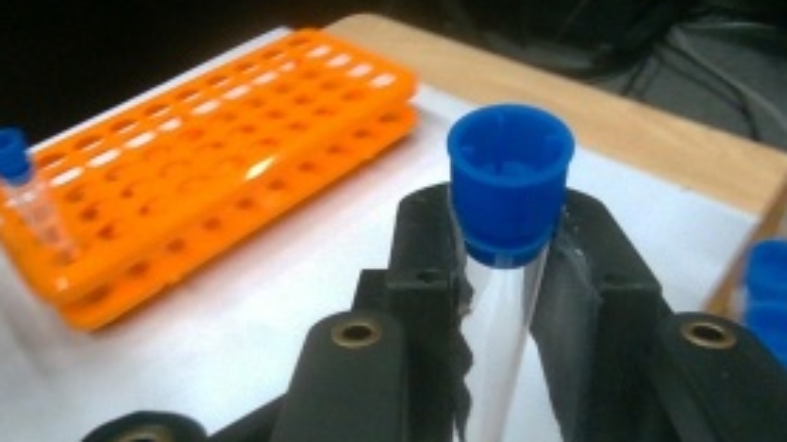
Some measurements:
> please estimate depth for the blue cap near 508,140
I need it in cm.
approx. 7.4 centimetres
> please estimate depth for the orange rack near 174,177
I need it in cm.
approx. 33.4 centimetres
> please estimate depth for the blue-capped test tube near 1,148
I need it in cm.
approx. 24.3 centimetres
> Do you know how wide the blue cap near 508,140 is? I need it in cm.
approx. 1.3 centimetres
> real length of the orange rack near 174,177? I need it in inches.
approx. 9.5 inches
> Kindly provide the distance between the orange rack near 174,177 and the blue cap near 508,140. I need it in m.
approx. 0.300 metres
